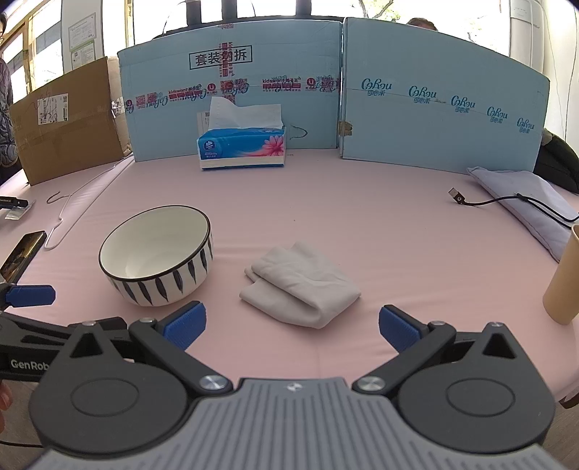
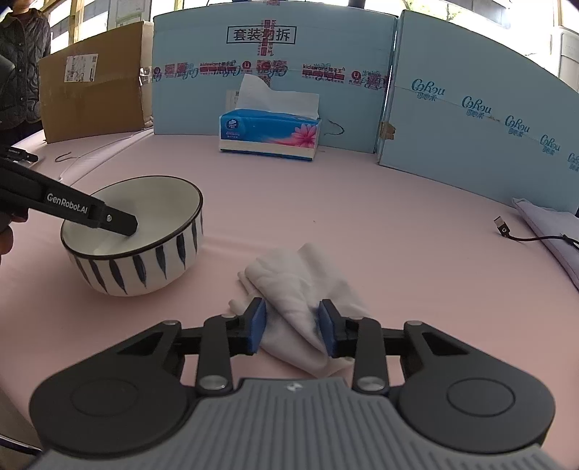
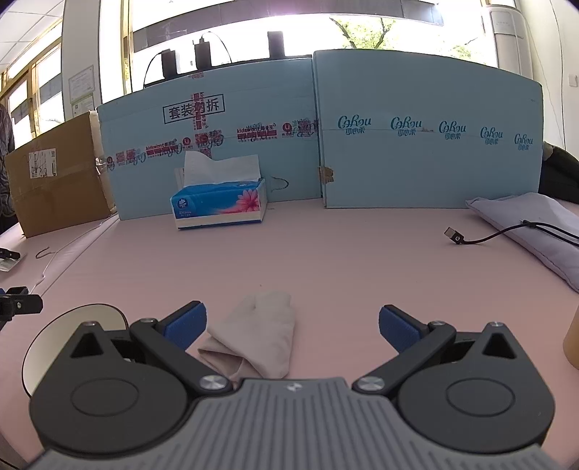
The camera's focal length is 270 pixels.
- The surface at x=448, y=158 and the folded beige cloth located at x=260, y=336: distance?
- 41.3 cm
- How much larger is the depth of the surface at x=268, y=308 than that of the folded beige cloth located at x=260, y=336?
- 3.4 cm
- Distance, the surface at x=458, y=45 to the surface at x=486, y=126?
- 332.6 cm
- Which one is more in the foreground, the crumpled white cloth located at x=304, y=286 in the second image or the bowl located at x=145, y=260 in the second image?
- the bowl
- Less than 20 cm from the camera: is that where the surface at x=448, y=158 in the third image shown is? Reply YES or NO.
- NO
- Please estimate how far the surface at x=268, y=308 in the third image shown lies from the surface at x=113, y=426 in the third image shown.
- 19.6 cm
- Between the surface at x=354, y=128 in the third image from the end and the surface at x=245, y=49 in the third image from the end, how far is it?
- 26.2 cm
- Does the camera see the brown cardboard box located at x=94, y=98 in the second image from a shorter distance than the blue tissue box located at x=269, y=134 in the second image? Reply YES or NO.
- NO
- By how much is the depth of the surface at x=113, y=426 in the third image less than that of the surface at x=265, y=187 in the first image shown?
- 36.7 cm
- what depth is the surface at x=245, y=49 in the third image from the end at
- 41.6 cm
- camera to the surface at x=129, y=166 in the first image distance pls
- 52.1 cm
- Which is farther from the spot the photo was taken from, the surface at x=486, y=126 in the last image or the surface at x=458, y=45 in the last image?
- the surface at x=458, y=45 in the last image
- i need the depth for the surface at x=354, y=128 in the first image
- 45.4 cm
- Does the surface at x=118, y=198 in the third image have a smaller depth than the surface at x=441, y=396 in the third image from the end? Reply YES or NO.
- NO
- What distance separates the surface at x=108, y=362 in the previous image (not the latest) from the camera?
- 5.4 cm
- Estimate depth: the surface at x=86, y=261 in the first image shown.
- 26.6 cm
